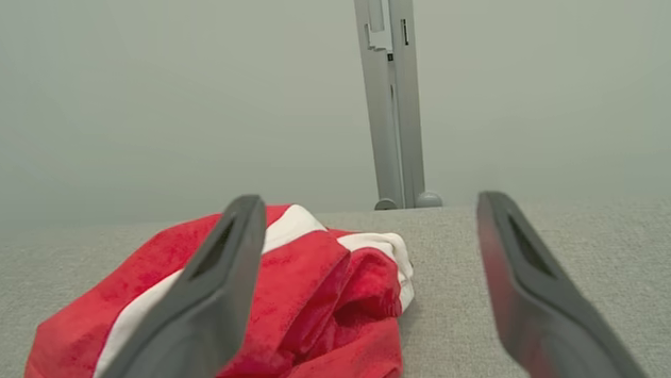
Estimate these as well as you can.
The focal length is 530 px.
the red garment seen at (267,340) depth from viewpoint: 9.1 in.
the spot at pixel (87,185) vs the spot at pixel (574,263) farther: The spot at pixel (87,185).
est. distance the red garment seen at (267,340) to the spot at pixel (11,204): 35.0 in.
